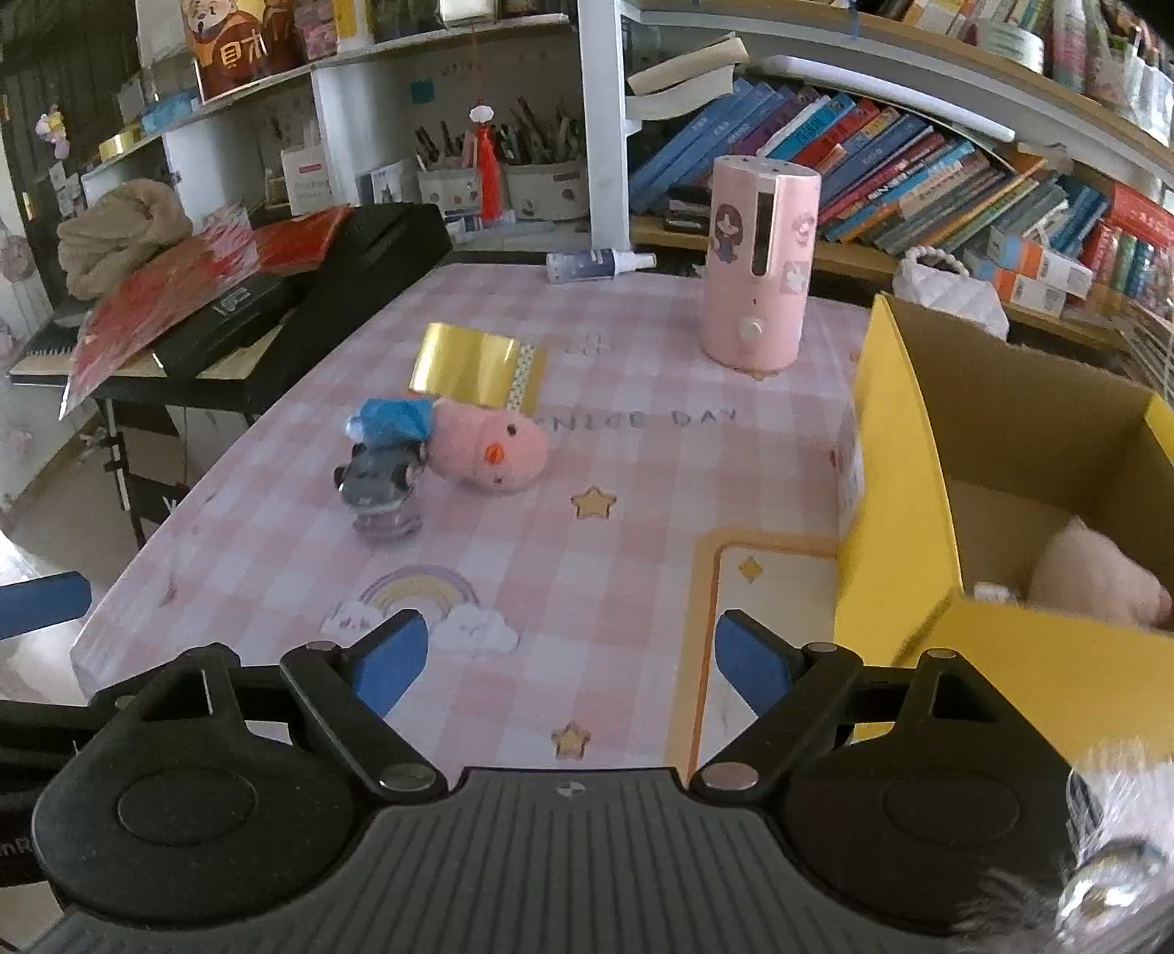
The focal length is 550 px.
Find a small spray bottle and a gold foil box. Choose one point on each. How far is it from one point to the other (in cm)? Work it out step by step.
Small spray bottle: pixel (599, 259), depth: about 54.8 cm
Gold foil box: pixel (478, 366), depth: about 30.9 cm
Difference in the image plane: about 19.3 cm
Depth difference = 54.8 - 30.9 = 23.9 cm
Straight-line distance = sqrt(difference in the image plane^2 + depth difference^2) = sqrt(19.3^2 + 23.9^2) = 30.7 cm
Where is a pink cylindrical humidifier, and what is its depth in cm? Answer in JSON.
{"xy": [756, 261], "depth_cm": 35.2}
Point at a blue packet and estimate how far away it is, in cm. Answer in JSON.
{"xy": [392, 420], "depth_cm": 29.0}
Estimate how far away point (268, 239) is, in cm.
60.8
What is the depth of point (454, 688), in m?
0.237
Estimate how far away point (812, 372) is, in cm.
41.9
